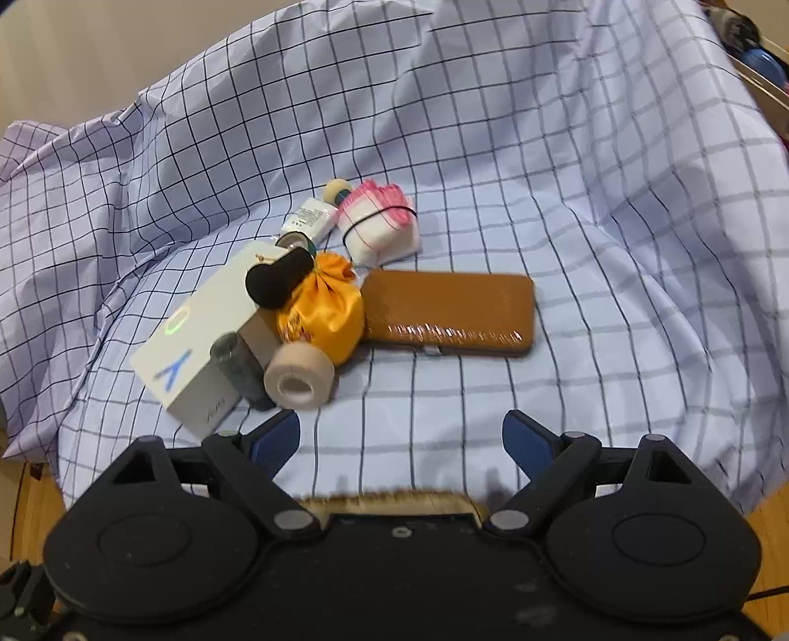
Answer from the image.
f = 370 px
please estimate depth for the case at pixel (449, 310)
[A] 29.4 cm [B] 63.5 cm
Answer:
[A] 29.4 cm
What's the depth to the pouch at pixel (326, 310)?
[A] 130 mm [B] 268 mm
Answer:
[B] 268 mm
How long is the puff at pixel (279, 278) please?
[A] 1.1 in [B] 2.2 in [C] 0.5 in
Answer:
[B] 2.2 in
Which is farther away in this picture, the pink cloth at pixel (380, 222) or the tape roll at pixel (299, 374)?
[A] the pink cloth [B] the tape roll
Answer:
[A] the pink cloth
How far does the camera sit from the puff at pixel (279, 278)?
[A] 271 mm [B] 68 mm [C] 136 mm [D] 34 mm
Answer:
[A] 271 mm
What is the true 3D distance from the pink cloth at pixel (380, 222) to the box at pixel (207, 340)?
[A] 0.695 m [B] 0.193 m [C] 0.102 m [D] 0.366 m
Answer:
[B] 0.193 m
